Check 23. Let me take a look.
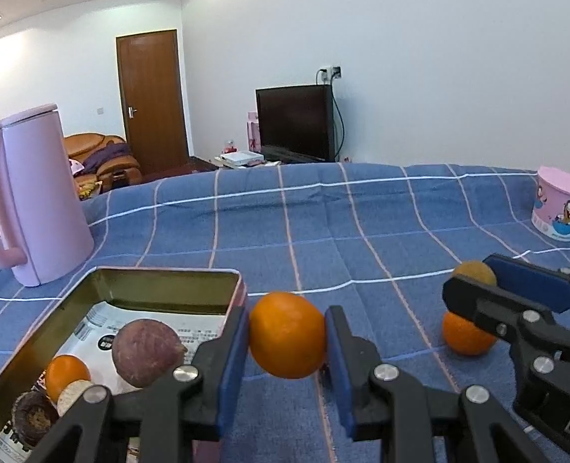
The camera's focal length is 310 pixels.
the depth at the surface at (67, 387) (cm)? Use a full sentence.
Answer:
In this image, the depth of the surface at (67, 387) is roughly 13.7 centimetres.
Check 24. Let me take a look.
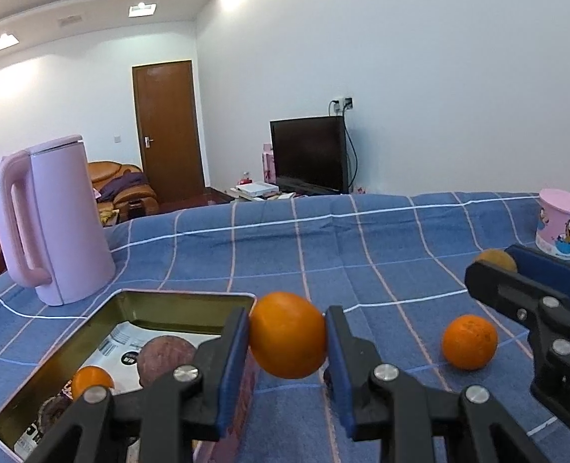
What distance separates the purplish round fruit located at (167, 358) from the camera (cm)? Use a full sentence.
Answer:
The purplish round fruit located at (167, 358) lies at roughly 17.9 centimetres from the camera.
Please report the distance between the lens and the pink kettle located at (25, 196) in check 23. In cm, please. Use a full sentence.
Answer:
The depth of the pink kettle located at (25, 196) in check 23 is 26.1 centimetres.
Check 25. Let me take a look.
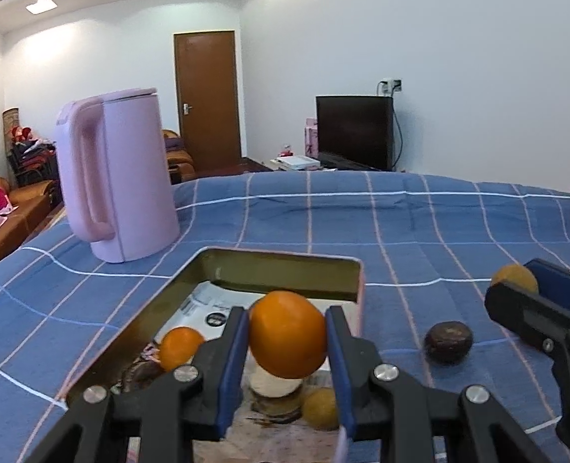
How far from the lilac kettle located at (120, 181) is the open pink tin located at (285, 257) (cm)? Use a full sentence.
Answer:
The straight-line distance between the open pink tin located at (285, 257) and the lilac kettle located at (120, 181) is 22.1 centimetres.
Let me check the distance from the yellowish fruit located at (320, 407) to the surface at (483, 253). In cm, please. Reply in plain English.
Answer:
Straight-line distance, the yellowish fruit located at (320, 407) to the surface at (483, 253): 30.7 centimetres.
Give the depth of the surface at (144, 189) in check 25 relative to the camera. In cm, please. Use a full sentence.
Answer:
The depth at the surface at (144, 189) in check 25 is 35.2 centimetres.
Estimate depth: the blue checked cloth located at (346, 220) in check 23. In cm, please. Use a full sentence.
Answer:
Along the camera's viewing axis, the blue checked cloth located at (346, 220) in check 23 is 38.4 centimetres out.
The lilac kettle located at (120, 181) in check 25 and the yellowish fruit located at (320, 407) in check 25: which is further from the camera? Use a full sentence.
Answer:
Of the lilac kettle located at (120, 181) in check 25 and the yellowish fruit located at (320, 407) in check 25, the one with the larger depth is the lilac kettle.
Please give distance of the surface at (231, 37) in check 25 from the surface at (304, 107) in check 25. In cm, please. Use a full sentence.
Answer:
distance from the surface at (231, 37) in check 25 to the surface at (304, 107) in check 25 is roughly 225.1 centimetres
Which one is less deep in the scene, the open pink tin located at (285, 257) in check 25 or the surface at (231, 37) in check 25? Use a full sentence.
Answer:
Out of the open pink tin located at (285, 257) in check 25 and the surface at (231, 37) in check 25, closest to the camera is the open pink tin located at (285, 257) in check 25.
